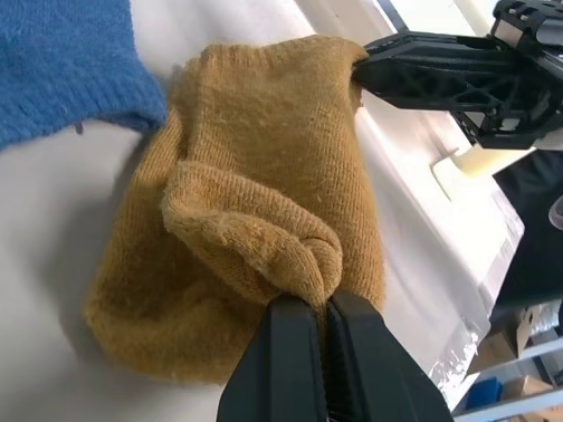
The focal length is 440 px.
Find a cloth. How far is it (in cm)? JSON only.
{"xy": [248, 207], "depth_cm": 10.8}
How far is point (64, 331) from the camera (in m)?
0.110
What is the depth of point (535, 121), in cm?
20.0
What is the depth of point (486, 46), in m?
0.197
